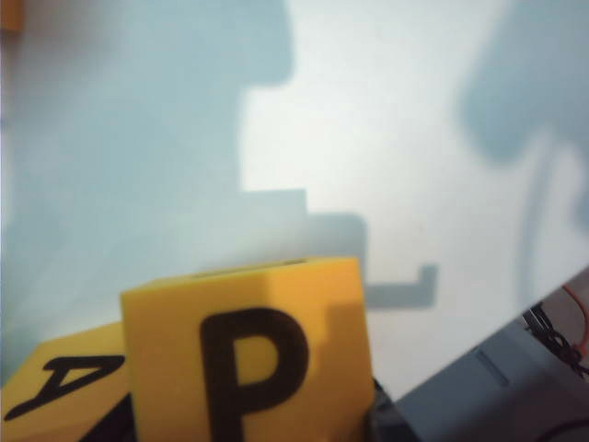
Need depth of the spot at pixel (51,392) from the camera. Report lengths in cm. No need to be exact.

about 12 cm

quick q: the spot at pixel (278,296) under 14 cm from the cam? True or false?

true

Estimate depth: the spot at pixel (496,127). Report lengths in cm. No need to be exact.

about 14 cm

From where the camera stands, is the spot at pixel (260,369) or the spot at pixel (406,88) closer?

the spot at pixel (260,369)

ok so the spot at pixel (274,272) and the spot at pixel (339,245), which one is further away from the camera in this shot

the spot at pixel (339,245)

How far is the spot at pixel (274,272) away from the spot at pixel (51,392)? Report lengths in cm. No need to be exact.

about 8 cm

